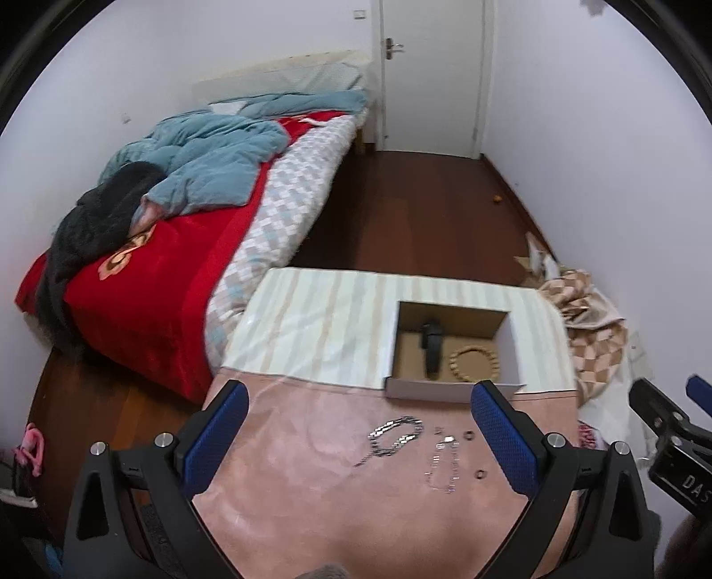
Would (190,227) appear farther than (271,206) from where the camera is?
No

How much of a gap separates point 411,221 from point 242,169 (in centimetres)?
95.2

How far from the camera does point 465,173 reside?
180.8 cm

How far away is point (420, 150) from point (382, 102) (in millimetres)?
547

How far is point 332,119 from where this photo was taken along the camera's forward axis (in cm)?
123.8

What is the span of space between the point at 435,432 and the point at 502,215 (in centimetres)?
151.9

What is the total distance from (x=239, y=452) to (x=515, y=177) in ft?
6.380

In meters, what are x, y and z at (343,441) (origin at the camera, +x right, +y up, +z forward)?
(-0.019, -0.178, 0.318)

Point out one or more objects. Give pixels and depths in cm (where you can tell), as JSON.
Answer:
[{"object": "silver chain-link bracelet", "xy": [393, 437]}, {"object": "open cardboard box", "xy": [451, 345], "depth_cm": 40.1}, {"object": "bed", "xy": [187, 250], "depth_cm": 49.2}, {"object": "wooden bead bracelet", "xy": [473, 363]}, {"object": "thin silver bracelet", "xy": [442, 466]}]

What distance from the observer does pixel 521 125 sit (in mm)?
1212

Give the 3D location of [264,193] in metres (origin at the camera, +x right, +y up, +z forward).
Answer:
(-0.254, 0.295, 0.671)

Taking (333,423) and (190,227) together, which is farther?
(190,227)

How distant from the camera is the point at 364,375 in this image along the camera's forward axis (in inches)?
14.88

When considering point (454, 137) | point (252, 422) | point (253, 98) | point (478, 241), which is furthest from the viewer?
point (454, 137)

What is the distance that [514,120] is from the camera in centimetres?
128.2

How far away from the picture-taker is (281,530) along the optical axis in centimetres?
23.6

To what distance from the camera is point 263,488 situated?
272mm

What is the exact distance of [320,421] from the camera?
335mm
